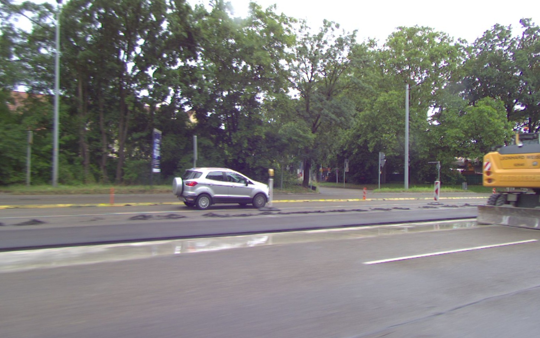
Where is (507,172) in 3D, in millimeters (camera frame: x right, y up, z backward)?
(7659, -124, -11930)

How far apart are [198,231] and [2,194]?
14.3 m

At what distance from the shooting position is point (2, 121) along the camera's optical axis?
1990cm

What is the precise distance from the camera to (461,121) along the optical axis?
4364 centimetres

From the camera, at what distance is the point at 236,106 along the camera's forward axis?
29518mm

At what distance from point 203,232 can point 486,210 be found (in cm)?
984

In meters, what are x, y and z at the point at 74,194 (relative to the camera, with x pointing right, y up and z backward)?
(-10.38, -1.29, -19.19)

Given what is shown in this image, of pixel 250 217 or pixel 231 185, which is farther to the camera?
pixel 231 185

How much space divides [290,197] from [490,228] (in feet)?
34.2

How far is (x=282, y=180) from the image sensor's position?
1292 inches

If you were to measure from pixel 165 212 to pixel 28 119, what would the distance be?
1476cm

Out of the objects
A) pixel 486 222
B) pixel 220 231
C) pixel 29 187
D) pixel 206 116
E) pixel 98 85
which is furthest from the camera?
pixel 206 116

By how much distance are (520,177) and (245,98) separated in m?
21.4

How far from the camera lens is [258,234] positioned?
9.18 meters

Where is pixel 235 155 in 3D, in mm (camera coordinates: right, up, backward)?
(-2650, 954, -27405)

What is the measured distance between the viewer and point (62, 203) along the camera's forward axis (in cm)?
1401

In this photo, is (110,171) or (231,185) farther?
(110,171)

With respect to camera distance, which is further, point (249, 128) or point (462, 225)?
point (249, 128)

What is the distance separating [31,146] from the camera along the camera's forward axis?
22185 millimetres

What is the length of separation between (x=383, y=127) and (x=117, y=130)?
3128 cm

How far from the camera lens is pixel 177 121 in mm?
26880

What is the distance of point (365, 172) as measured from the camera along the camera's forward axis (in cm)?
5863

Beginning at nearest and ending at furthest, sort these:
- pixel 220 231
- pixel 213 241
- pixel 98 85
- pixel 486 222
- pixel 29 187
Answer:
pixel 220 231 → pixel 486 222 → pixel 213 241 → pixel 29 187 → pixel 98 85
